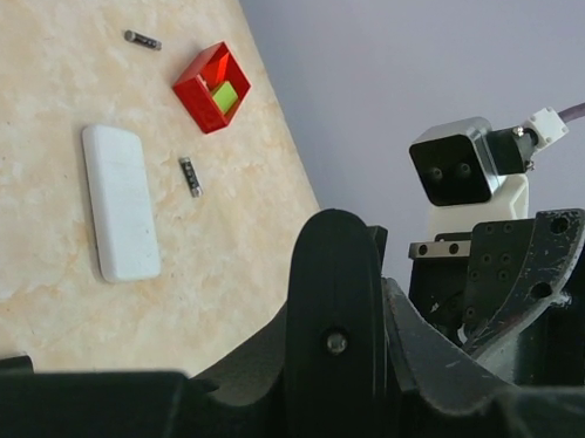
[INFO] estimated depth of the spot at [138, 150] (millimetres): 474
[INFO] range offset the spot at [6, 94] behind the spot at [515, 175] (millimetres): 134
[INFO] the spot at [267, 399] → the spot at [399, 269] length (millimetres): 819
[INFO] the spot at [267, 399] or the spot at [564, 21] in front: spot at [267, 399]
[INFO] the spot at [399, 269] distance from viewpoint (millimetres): 866
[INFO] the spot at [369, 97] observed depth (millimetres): 775
